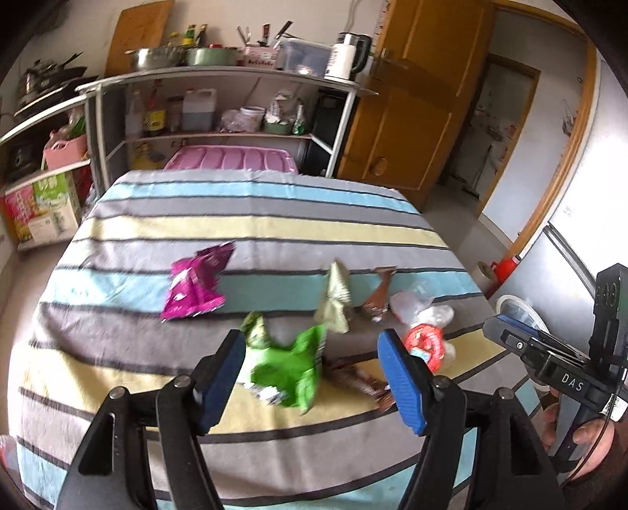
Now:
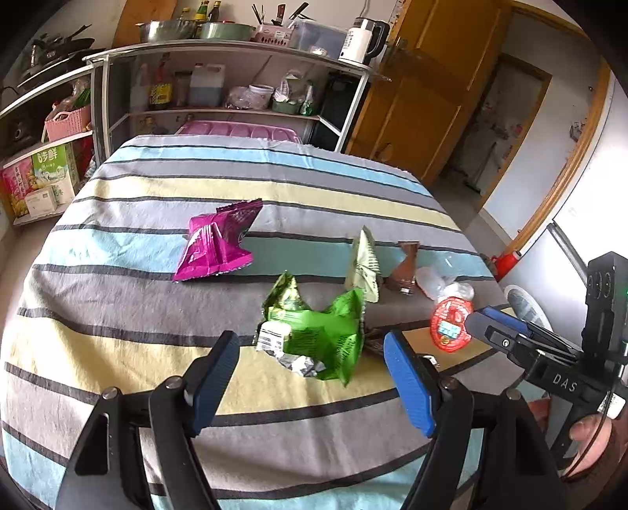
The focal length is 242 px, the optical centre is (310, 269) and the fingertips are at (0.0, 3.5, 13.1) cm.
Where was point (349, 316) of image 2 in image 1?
[306, 352]
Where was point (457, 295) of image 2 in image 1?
[429, 321]
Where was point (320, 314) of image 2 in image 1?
[279, 352]
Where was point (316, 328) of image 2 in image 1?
[276, 363]
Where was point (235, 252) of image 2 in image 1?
[210, 294]
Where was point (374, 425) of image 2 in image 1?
[338, 447]
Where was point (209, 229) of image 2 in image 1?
[188, 273]
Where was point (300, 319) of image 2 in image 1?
[262, 355]
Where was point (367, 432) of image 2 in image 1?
[331, 453]
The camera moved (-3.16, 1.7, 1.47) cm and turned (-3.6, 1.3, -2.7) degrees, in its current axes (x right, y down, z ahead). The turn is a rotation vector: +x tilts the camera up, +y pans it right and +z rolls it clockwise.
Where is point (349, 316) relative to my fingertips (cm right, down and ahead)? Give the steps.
Match in image 1: (306, 352)
Lens distortion: small
Corrected for the turn = (306, 352) rotated by (3.6, -1.3, 2.7) degrees = (297, 335)
Parallax in x = 297 - 349 = -52 px
Pixels from centre = 297 - 310 = -13 px
Depth = (focal length × move right - pixels from centre × move ahead) / parallax = (242 × (-3.16) - (-13) × 1.47) / (-52) = (-764.72 - (-19.11)) / (-52) = -745.61 / (-52) = 14.3 cm
Right of the camera = (x - centre x) × depth / focal length = (349 - 310) × 14.3 / 242 = 2.3 cm
Down from the camera = (y - centre y) × depth / focal length = (316 - 269) × 14.3 / 242 = 2.8 cm
From the fingertips = (right, down, depth) - fingertips = (2.3, 2.8, 14.3) - (0.0, 3.5, 13.1) = (2.3, -0.7, 1.2) cm
Between the fingers? maybe
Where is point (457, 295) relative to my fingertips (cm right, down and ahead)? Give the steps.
Match in image 1: (429, 321)
Lens distortion: too large to triangulate
Depth ≈ 20.3 cm
Right of the camera ≈ 14.3 cm
Down from the camera ≈ 2.5 cm
From the fingertips = (right, down, depth) - fingertips = (14.3, 2.5, 20.3) - (0.0, 3.5, 13.1) = (14.3, -1.0, 7.2) cm
Between the fingers? no
